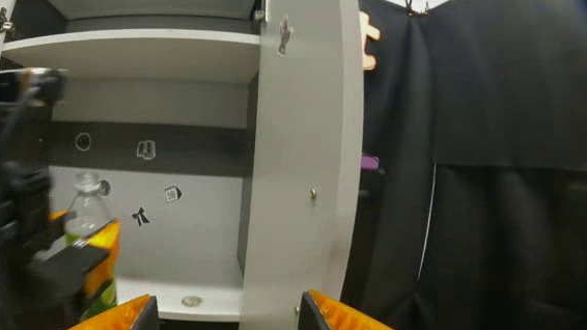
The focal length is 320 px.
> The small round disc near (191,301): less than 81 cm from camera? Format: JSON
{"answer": true}
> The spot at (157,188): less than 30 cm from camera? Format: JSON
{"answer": false}
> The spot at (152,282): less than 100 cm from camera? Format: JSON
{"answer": true}
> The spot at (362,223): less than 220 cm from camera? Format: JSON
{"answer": true}
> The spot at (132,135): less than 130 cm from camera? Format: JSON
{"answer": true}
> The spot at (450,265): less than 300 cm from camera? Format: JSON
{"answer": true}
